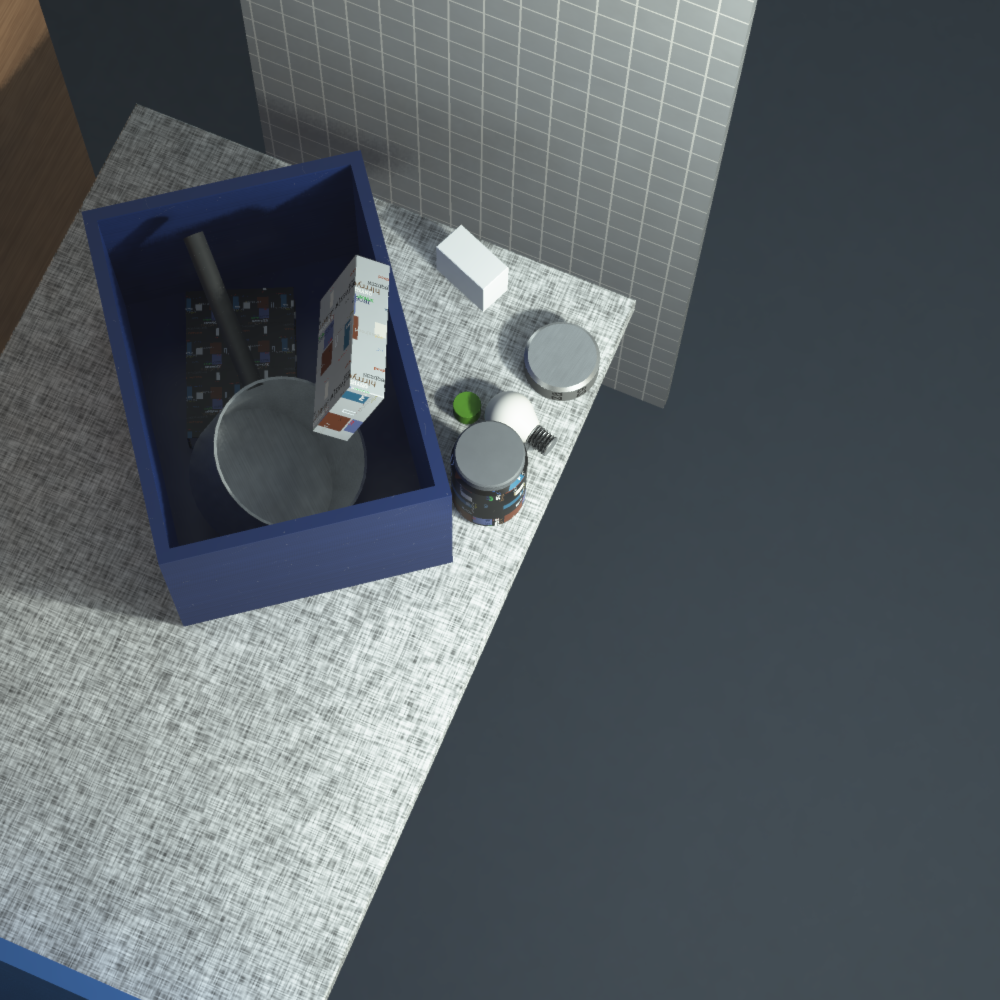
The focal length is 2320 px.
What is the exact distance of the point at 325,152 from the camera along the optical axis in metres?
3.29

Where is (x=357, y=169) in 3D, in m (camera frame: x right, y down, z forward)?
(-0.150, -0.349, 2.455)

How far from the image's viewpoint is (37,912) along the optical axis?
241.0 cm

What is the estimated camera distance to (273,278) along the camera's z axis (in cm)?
264.9

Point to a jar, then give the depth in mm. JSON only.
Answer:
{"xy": [488, 473], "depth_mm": 2445}

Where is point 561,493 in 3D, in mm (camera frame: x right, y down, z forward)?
(95, -10, 3580)

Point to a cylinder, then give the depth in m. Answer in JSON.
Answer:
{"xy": [467, 407], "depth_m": 2.581}

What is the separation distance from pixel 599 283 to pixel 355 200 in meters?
0.85

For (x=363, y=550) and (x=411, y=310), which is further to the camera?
(x=411, y=310)

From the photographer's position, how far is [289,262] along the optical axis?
8.658 ft

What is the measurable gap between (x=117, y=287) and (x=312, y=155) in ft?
2.73

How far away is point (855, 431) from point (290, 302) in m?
1.29

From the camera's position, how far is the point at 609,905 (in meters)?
3.37

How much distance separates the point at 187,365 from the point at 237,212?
0.626ft

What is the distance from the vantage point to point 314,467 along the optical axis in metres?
2.54

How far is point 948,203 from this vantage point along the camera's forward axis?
3754 millimetres

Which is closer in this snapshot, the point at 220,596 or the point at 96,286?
the point at 220,596

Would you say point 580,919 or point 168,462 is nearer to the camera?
point 168,462

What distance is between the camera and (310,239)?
8.524 feet
